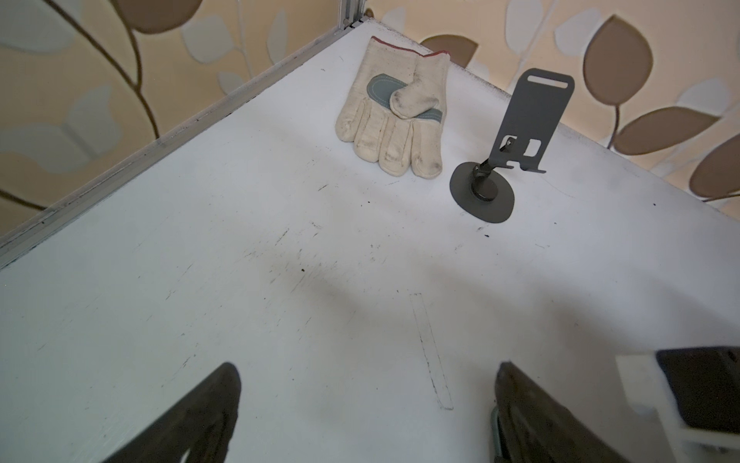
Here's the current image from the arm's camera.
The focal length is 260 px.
(1) whats the distance gripper tips -> the white work glove at (389, 143)
Solution: 0.255 m.
(2) left or right for the grey stand at (481, 190)
Solution: Right.
(3) how far ahead along the gripper direction is the grey stand at (481, 190)
Solution: 0.236 m.
